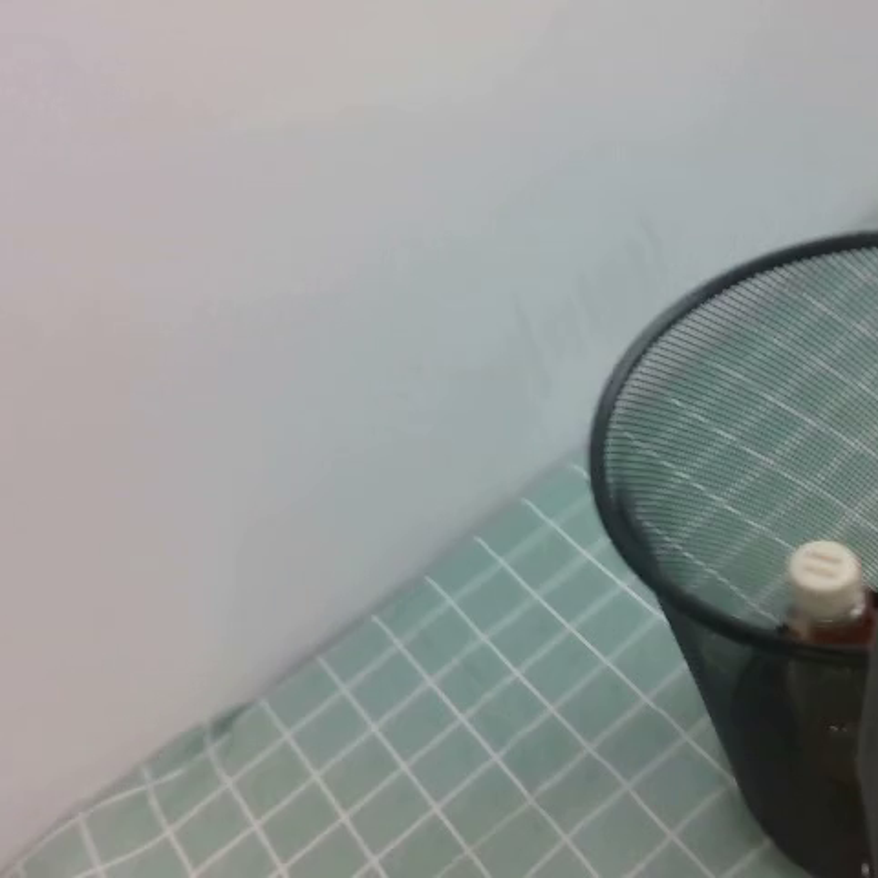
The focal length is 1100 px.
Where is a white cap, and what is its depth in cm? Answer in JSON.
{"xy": [822, 567], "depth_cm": 49.4}
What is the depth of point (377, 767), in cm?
71.5
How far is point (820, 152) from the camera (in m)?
0.845
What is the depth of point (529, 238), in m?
0.714
